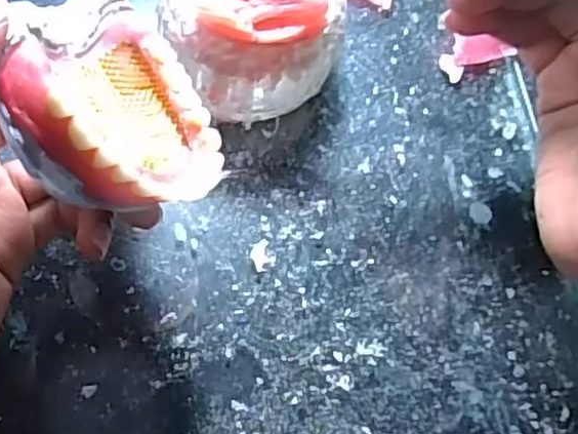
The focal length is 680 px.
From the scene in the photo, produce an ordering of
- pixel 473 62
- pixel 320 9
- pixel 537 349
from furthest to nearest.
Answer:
pixel 473 62, pixel 537 349, pixel 320 9

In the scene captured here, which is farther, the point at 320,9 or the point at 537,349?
the point at 537,349

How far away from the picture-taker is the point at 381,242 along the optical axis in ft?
0.91

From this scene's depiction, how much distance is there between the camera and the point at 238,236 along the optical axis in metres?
0.27

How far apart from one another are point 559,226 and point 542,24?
71mm

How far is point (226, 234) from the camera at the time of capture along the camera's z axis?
0.27 m

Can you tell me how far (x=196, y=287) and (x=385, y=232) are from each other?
7.9 cm

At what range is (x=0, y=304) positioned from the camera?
215mm

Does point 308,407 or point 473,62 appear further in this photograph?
point 473,62

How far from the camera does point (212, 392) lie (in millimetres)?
246

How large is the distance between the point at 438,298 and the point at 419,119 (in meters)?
0.08

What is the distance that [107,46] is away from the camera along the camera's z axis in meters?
0.21

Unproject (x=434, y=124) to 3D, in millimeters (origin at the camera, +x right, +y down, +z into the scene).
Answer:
(61, -41, 305)

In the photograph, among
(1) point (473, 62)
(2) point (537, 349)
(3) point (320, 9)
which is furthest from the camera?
(1) point (473, 62)

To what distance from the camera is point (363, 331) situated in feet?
0.86

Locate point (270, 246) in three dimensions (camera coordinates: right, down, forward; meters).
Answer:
(-0.009, 0.011, 0.269)

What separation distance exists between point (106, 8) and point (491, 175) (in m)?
0.18

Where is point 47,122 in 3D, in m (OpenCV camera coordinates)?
(-0.063, -0.025, 0.171)

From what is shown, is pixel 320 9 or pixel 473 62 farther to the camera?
pixel 473 62

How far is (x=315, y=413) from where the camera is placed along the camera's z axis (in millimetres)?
250

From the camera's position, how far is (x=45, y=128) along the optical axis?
17.1cm

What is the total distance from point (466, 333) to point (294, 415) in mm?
73
